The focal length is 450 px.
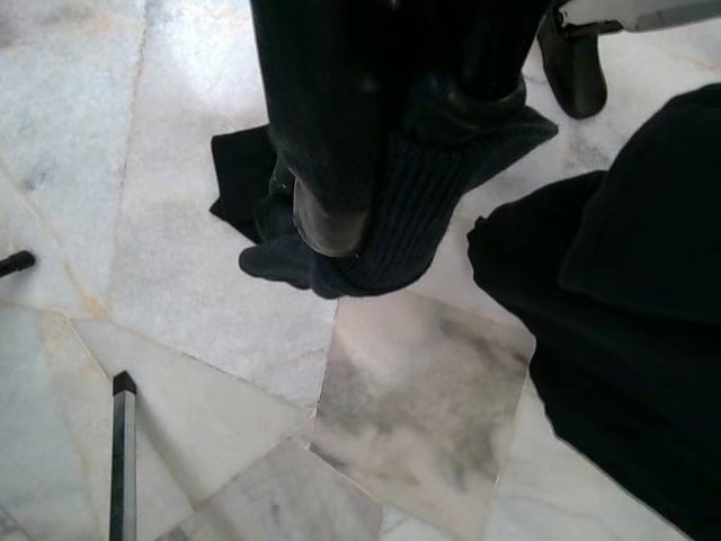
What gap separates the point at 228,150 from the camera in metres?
0.594

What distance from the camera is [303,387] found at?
2.150 ft

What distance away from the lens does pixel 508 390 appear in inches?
26.84

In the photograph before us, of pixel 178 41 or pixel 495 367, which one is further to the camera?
pixel 495 367

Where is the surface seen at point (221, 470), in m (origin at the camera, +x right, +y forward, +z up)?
(-0.207, 0.671, -0.284)

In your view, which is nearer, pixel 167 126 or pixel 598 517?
pixel 167 126

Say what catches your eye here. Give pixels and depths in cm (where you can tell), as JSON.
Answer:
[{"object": "dark knit cloth", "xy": [424, 213]}, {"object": "marble floor", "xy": [417, 395], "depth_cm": 67.2}]

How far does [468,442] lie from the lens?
694 millimetres

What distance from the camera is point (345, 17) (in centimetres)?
7.1

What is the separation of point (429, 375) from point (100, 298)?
1.565 ft

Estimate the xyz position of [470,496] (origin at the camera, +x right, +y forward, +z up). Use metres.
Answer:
(0.176, 0.712, -0.343)

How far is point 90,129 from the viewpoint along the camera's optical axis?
57.9 centimetres

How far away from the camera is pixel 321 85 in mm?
78

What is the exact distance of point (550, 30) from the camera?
22.87 inches

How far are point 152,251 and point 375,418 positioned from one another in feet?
1.303

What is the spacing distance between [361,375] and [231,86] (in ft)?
1.425

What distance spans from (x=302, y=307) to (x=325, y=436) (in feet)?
0.662
